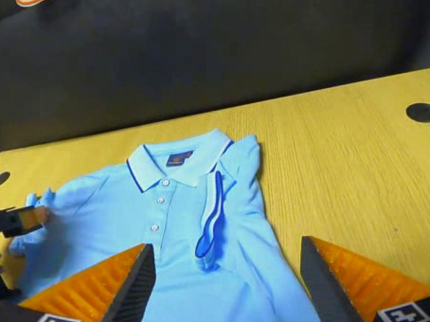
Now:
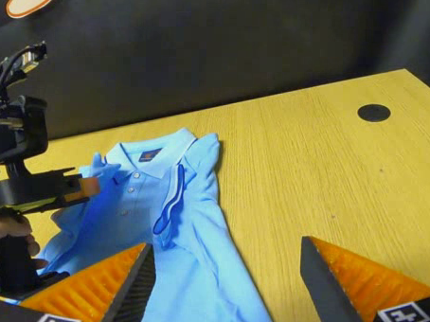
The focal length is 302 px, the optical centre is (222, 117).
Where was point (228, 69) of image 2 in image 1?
[264, 63]
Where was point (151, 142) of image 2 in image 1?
[179, 144]
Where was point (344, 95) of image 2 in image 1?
[388, 93]
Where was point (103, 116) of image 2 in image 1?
[123, 114]
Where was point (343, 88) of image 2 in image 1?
[386, 85]
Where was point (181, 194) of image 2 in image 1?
[221, 207]
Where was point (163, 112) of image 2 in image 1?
[191, 109]
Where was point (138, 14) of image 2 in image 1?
[165, 1]
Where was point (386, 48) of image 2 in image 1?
[427, 43]
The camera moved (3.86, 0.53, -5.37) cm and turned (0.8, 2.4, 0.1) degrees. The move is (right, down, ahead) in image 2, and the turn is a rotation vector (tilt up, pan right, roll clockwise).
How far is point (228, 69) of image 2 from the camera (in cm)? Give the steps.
Same point in image 1: (264, 63)
Lens distortion: too large to triangulate
Depth by eye ≈ 56.2 cm
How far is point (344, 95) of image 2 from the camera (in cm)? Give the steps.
Same point in image 1: (388, 93)
Lens distortion: too large to triangulate
Depth by eye ≈ 52.7 cm
